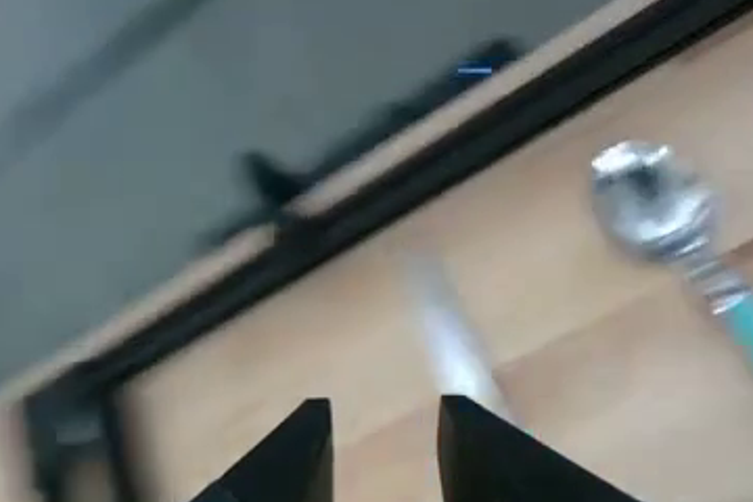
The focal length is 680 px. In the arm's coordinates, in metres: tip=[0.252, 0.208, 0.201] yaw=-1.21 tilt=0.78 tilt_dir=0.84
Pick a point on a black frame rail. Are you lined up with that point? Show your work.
Black frame rail: pixel (434, 176)
Spot straight below the gripper: (559, 498)
Error right in the picture ≈ -0.044 m
Error up in the picture ≈ 0.162 m
Picture right, in the arm's axes = (cos(yaw), sin(yaw)) = (cos(-1.21), sin(-1.21)) = (0.353, -0.936)
Picture up, in the arm's axes = (-sin(yaw), cos(yaw)) = (0.936, 0.353)
Move = error right × picture right + error up × picture up = -0.044 × (0.353, -0.936) + 0.162 × (0.936, 0.353) = (0.136, 0.098) m
Target = tip + move = (0.252, 0.208) + (0.136, 0.098) = (0.388, 0.306) m
Length of the move = √(0.136² + 0.098²) = 0.168 m
Lined up (within 0.02 m)? 0.168 ≥ 0.02, so no
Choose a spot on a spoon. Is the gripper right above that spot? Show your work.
Spoon: pixel (655, 212)
Spot straight below the gripper: (559, 498)
Error right in the picture ≈ 0.055 m
Error up in the picture ≈ 0.121 m
Picture right, in the arm's axes = (cos(yaw), sin(yaw)) = (cos(-1.21), sin(-1.21)) = (0.353, -0.936)
Picture up, in the arm's axes = (-sin(yaw), cos(yaw)) = (0.936, 0.353)
Move = error right × picture right + error up × picture up = 0.055 × (0.353, -0.936) + 0.121 × (0.936, 0.353) = (0.133, -0.009) m
Target = tip + move = (0.252, 0.208) + (0.133, -0.009) = (0.385, 0.199) m
Length of the move = √(0.133² + (-0.009)²) = 0.133 m
Lined up (within 0.02 m)? 0.133 ≥ 0.02, so no
